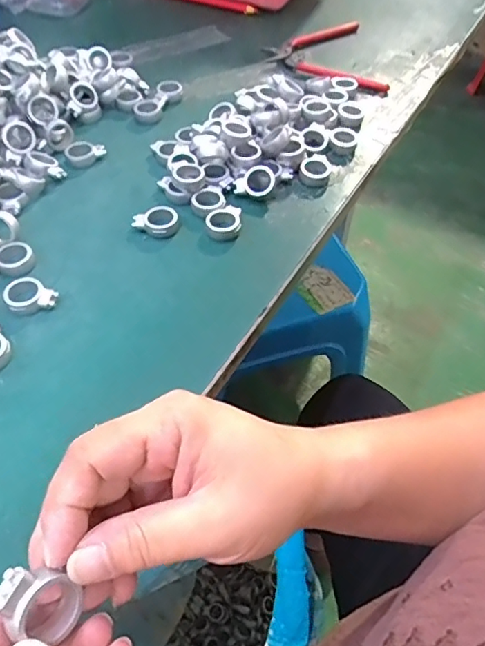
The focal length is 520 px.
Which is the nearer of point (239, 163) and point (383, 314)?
point (239, 163)

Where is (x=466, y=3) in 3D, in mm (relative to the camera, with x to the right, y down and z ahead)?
(283, -405, 655)

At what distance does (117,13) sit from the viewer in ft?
2.09

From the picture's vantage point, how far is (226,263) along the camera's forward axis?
37.8cm

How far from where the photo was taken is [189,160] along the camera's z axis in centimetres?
42.5

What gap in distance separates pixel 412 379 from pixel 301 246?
2.802 ft

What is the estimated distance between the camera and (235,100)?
19.12 inches

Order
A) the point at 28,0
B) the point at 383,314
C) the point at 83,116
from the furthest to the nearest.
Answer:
the point at 383,314 > the point at 28,0 > the point at 83,116

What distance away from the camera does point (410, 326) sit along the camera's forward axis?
4.088 ft

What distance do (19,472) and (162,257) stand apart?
0.571 feet

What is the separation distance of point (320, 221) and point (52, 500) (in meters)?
0.29

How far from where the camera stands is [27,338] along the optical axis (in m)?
0.33

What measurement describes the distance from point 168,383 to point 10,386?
0.310 ft

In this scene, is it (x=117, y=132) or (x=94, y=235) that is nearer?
(x=94, y=235)

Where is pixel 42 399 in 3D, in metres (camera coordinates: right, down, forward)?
(-0.117, 0.044, 0.301)

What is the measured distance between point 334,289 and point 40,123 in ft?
1.35

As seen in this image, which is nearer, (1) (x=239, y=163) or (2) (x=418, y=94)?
(1) (x=239, y=163)

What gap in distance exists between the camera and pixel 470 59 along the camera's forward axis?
1.83 metres

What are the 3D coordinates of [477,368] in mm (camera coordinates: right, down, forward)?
(522, 100, 1148)

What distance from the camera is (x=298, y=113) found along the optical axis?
18.34 inches

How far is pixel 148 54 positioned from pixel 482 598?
58.3 centimetres

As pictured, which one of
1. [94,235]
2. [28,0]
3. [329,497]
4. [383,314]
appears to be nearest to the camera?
[329,497]

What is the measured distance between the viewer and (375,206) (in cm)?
144.6
